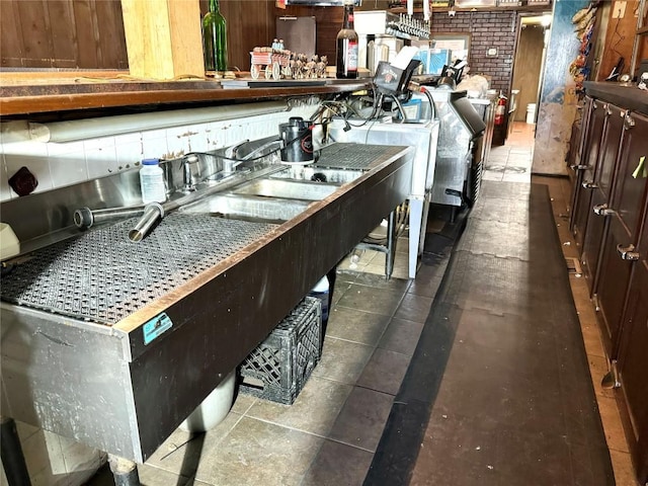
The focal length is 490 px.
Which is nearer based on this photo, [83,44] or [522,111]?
[83,44]

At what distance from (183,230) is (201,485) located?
0.90 metres

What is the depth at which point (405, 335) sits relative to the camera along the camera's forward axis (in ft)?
8.88

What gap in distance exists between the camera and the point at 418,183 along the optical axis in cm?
329

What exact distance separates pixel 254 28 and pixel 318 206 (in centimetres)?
397

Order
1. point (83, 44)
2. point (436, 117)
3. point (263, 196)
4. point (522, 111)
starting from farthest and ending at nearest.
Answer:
point (522, 111)
point (436, 117)
point (83, 44)
point (263, 196)

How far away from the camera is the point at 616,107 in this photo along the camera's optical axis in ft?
8.89

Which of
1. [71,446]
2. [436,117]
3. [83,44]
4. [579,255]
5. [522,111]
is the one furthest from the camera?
[522,111]

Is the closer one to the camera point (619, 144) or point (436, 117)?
point (619, 144)

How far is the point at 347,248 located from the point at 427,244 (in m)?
2.13

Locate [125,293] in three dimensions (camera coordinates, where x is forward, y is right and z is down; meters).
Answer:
(1.07, -0.44, 0.11)

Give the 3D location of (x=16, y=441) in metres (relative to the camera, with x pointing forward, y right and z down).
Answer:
(1.21, -0.76, 0.49)

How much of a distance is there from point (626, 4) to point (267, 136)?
399 cm

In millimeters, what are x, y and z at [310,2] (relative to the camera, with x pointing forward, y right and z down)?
(3836, -108, -1895)

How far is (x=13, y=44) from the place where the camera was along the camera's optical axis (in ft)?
8.43

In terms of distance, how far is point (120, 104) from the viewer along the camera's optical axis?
1288 mm

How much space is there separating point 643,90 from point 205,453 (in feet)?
8.70

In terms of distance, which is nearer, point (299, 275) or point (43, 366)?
point (43, 366)

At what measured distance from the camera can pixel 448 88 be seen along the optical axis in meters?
4.38

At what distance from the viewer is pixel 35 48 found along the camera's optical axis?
2707 mm

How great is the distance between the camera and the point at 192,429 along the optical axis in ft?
6.30

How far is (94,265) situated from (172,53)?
0.76 m

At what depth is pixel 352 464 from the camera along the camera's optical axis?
1.81m
